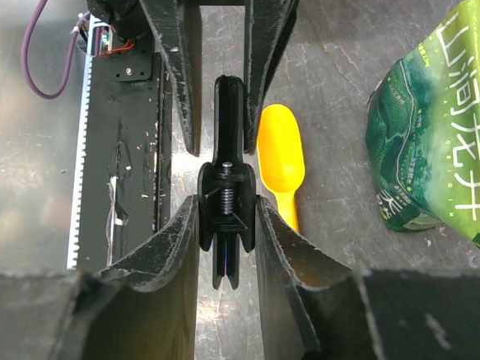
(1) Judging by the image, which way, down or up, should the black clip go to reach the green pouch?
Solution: up
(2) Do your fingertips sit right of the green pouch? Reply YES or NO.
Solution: NO
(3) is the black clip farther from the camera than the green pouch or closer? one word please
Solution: closer
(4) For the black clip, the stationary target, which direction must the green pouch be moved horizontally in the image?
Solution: left
